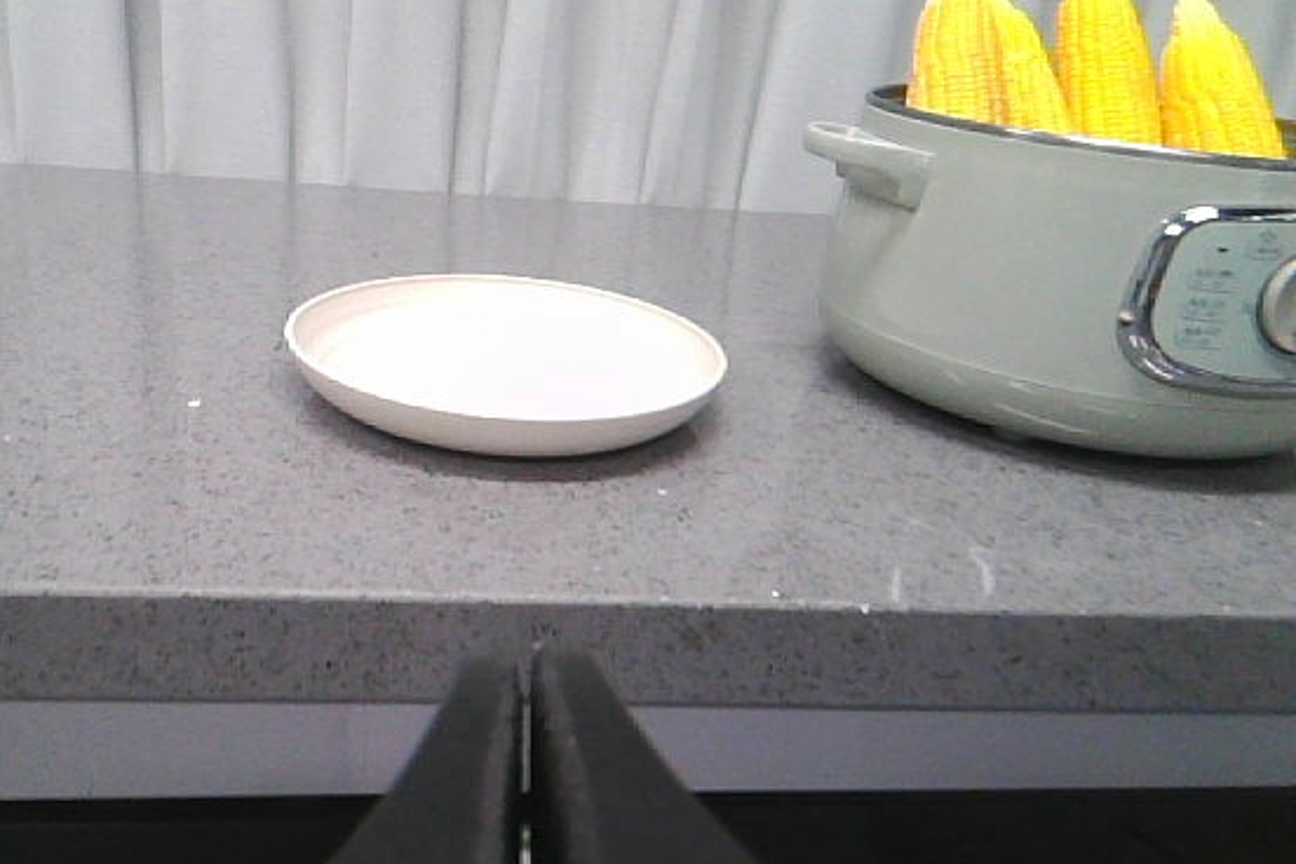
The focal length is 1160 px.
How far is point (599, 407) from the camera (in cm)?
51.1
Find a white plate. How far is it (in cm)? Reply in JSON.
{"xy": [468, 362], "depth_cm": 54.9}
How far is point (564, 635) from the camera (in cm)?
37.6
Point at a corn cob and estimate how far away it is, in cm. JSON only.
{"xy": [954, 69], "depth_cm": 57.0}
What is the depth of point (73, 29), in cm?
88.2
